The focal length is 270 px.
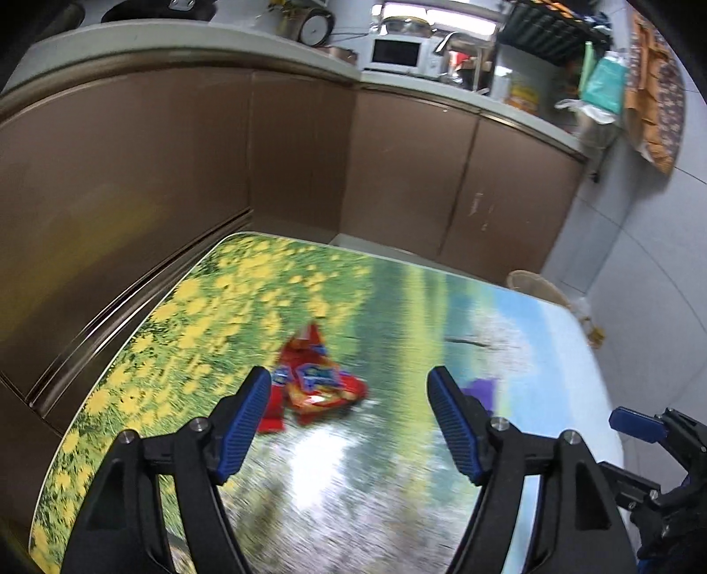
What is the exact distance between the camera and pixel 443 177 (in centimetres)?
89.2

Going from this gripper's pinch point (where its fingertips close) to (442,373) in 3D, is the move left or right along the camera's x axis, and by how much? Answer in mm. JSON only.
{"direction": "right", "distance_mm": 38}

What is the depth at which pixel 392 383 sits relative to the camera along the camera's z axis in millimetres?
229

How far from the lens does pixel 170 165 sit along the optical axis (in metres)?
0.300

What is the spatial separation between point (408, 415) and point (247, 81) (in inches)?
22.07

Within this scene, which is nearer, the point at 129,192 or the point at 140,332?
the point at 140,332

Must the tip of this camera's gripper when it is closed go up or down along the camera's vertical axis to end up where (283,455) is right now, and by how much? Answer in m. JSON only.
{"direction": "down", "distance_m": 0.080}

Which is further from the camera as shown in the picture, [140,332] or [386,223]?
[386,223]

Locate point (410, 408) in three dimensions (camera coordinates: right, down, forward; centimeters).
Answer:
(5.1, 9.4, 21.2)

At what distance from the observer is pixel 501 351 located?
269 mm

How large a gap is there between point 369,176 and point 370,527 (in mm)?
1061

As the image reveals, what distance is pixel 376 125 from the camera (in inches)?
33.63

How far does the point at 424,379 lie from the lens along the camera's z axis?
236mm

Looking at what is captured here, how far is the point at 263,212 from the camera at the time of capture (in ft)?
1.955

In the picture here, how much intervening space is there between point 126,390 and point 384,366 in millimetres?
248

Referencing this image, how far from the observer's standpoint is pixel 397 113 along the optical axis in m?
0.802

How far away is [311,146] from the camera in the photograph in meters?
0.682

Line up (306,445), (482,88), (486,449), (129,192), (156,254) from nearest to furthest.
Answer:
(486,449) → (306,445) → (129,192) → (156,254) → (482,88)

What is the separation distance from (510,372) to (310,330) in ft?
0.714

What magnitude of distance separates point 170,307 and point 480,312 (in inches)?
14.72

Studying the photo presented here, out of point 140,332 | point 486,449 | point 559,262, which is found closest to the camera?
point 486,449

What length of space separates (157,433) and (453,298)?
351mm

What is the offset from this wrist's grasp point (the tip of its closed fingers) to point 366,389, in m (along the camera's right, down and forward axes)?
(0.015, 0.043, 0.090)

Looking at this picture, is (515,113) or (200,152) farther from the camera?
(515,113)

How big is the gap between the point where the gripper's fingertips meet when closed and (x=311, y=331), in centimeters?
5.6

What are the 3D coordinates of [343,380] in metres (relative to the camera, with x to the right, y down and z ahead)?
(-0.005, 0.063, 0.200)

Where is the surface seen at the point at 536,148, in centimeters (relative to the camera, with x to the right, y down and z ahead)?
(65.7, -52.7, 68.2)
